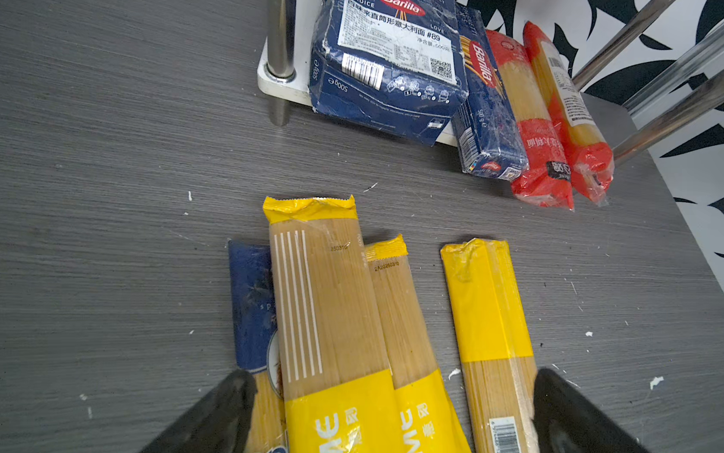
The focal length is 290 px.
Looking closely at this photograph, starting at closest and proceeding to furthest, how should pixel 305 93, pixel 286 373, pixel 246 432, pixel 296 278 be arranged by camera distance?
pixel 246 432
pixel 286 373
pixel 296 278
pixel 305 93

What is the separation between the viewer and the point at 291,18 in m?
0.255

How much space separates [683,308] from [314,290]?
0.589 metres

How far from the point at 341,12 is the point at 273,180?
166 millimetres

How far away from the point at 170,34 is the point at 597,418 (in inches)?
19.33

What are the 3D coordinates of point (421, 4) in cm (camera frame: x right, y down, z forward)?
(6.4, -22.1, 30.1)

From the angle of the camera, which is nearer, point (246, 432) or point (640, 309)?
point (246, 432)

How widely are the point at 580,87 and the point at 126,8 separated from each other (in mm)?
656

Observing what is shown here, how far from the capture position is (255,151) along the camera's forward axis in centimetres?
33.6

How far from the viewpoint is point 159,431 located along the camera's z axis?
0.226 metres

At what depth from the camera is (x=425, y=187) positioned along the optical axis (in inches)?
15.02

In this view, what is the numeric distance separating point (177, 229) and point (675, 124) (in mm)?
564

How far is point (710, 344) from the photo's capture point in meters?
0.404

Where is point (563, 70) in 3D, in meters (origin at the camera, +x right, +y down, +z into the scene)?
(0.294, -0.211, 0.391)

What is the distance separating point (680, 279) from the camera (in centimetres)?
44.7

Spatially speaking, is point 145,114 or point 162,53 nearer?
point 145,114

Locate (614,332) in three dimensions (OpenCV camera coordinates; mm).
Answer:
(346, 135, 365)

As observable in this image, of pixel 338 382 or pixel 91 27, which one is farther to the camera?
pixel 91 27

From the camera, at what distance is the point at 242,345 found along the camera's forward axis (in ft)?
0.776

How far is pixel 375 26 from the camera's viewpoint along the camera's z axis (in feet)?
0.898

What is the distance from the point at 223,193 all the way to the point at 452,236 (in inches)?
10.45

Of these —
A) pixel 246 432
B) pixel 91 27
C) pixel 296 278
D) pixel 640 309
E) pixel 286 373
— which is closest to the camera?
pixel 246 432

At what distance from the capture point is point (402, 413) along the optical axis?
0.780ft
